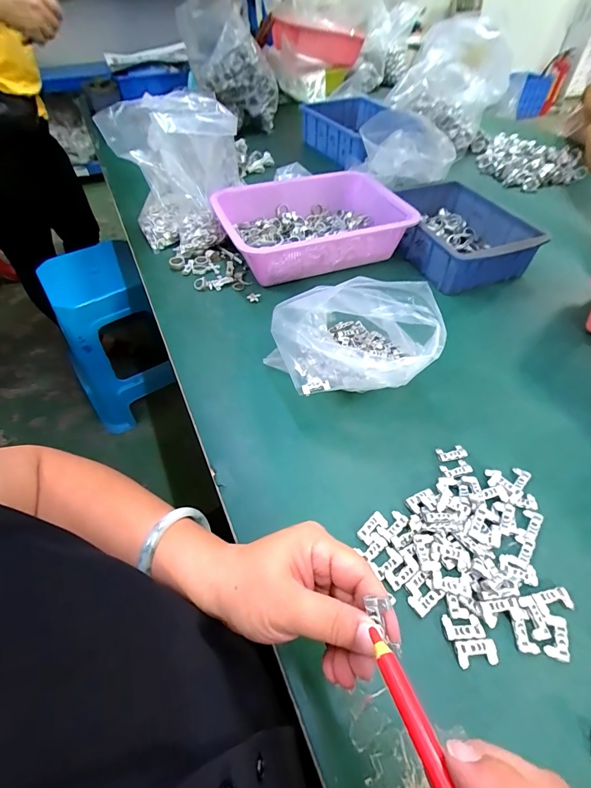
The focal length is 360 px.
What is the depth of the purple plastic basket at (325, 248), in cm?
62.5
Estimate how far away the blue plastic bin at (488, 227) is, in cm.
63.8
